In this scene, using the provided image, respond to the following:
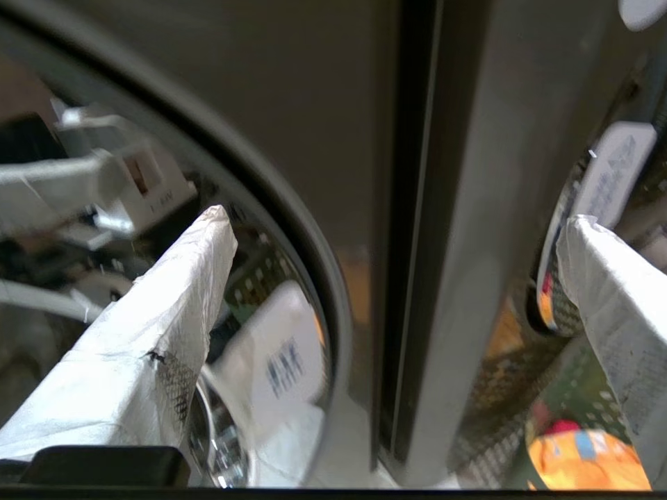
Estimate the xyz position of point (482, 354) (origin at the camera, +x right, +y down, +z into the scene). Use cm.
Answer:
(13.9, 9.7, 41.3)

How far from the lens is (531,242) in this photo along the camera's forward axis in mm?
308

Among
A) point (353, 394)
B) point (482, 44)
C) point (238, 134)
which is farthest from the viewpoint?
point (353, 394)

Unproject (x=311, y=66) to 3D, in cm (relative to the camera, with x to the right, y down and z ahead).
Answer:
(-0.7, -6.0, 14.8)

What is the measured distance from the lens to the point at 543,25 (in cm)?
19.3

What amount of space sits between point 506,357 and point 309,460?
0.795 feet

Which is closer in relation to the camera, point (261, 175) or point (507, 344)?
point (261, 175)

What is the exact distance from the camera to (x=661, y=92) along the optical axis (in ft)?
0.93

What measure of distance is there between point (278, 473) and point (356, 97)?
236 millimetres

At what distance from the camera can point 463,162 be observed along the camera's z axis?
245mm

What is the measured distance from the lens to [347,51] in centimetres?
15.7

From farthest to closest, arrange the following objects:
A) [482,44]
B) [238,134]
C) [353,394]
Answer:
[353,394] > [482,44] > [238,134]

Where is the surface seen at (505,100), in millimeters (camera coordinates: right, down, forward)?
(84, -74, 219)

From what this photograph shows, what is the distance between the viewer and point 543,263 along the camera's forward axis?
33.4 cm

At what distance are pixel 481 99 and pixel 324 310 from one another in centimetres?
13.0

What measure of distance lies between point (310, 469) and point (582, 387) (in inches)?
18.47

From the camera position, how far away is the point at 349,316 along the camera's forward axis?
0.26 m

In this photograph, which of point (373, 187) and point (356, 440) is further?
point (356, 440)

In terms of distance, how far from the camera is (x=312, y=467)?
33.0 centimetres

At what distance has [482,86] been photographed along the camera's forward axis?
0.698 ft

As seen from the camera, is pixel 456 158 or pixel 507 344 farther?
pixel 507 344

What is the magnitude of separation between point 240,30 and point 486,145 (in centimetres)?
15.6

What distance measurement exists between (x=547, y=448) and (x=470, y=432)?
127mm
